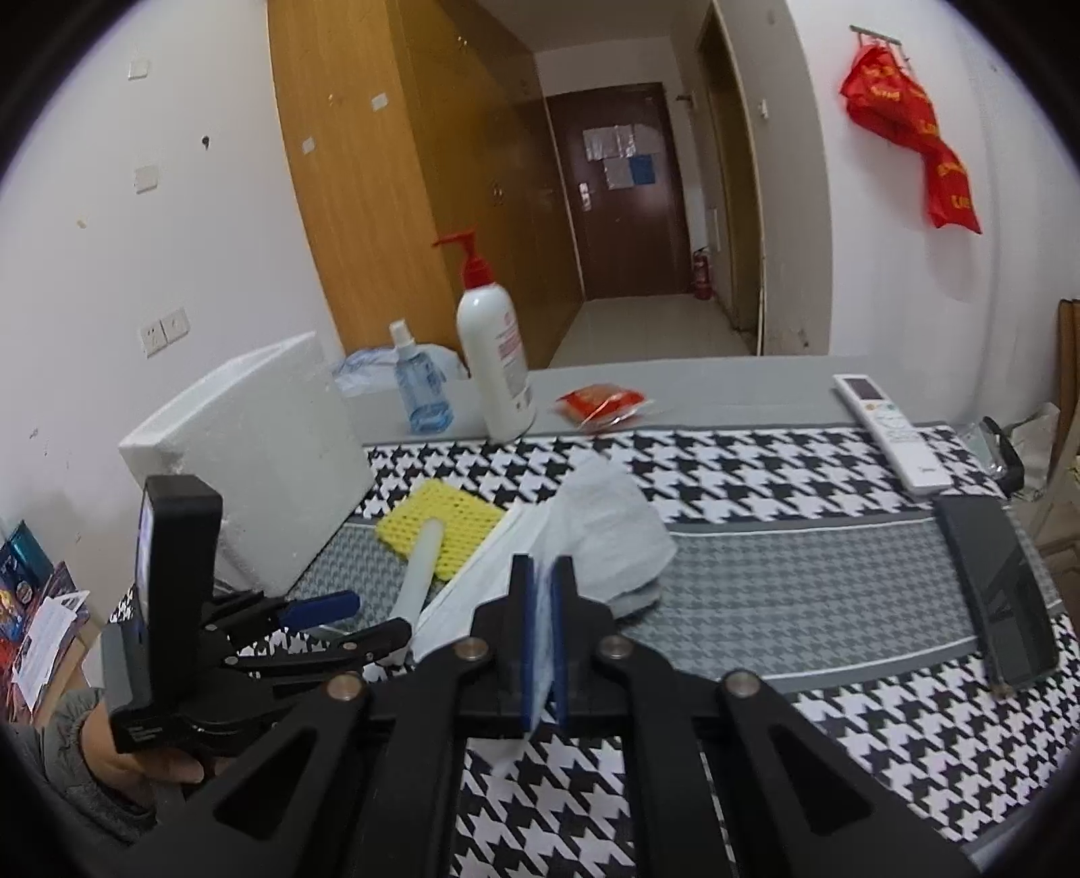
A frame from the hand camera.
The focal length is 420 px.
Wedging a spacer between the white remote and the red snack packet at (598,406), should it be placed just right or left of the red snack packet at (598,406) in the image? right
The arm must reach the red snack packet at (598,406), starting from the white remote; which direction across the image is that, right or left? left
